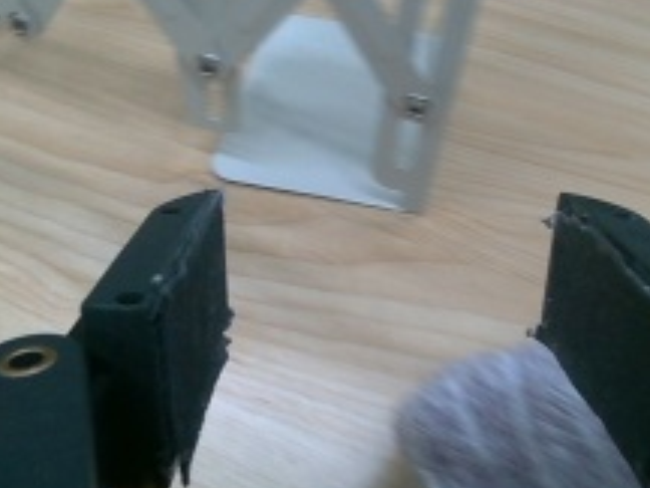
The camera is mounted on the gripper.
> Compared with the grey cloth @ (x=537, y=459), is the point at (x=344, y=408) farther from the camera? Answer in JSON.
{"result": true}
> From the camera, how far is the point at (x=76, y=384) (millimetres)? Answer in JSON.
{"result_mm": 65}
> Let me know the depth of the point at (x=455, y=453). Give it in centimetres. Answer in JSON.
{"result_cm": 14.7}
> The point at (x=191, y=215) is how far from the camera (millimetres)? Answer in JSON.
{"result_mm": 94}
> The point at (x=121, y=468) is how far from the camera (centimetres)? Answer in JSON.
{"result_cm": 7.8}
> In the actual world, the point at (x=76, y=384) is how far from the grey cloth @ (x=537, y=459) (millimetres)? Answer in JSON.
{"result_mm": 109}
